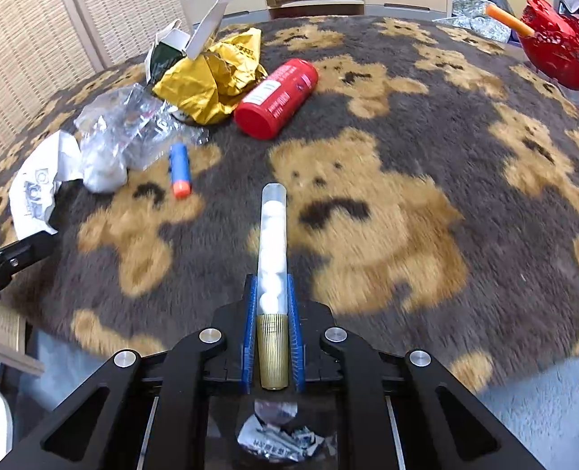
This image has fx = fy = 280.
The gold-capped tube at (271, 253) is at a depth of 12.3 centimetres.
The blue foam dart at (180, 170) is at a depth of 17.0 centimetres.
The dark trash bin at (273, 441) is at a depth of 8.7 centimetres.
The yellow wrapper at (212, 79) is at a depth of 17.2 centimetres.
